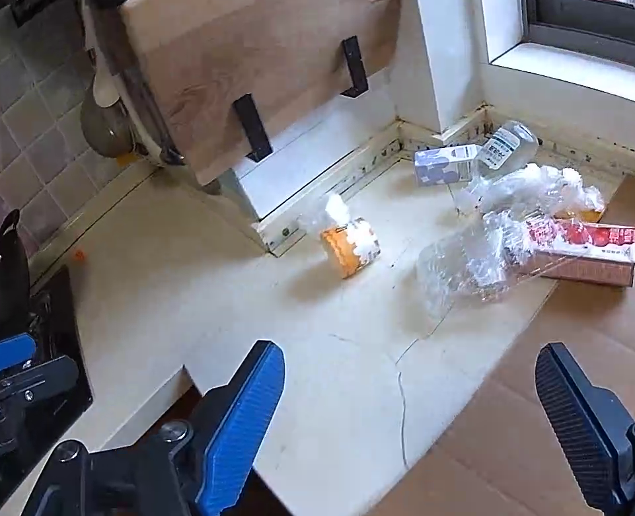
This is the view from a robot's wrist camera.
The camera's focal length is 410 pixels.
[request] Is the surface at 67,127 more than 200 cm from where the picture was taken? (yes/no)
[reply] No.
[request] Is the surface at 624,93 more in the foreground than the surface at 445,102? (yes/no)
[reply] Yes.
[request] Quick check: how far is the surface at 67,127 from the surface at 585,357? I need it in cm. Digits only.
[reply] 102.2
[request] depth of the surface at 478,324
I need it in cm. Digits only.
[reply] 40.3
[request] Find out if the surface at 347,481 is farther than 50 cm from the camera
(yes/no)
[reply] No.
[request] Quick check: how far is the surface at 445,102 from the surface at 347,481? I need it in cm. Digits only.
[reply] 48.9
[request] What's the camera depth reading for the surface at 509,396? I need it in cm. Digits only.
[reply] 34.2
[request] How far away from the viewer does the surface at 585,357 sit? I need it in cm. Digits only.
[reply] 32.8
